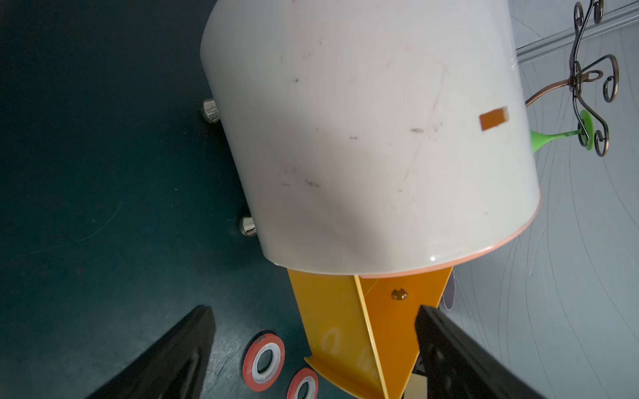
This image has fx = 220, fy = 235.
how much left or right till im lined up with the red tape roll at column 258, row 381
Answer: Left by 0.067 m
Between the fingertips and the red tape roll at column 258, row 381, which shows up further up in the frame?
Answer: The fingertips
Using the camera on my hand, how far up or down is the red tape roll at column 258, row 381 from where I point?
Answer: Down by 0.208 m
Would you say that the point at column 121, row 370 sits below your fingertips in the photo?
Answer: Yes
